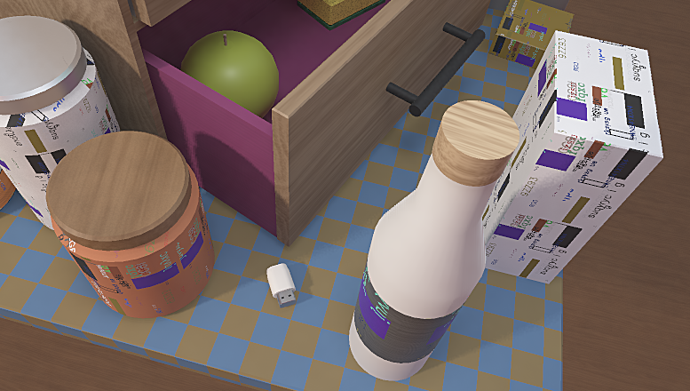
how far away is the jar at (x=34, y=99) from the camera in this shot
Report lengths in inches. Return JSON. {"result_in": 12.1}
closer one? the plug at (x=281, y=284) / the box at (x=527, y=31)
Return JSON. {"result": "plug"}
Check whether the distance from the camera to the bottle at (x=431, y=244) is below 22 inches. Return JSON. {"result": true}
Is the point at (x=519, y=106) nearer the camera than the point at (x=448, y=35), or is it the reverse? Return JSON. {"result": "point at (x=519, y=106)"}
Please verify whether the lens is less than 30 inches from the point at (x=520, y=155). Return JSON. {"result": true}
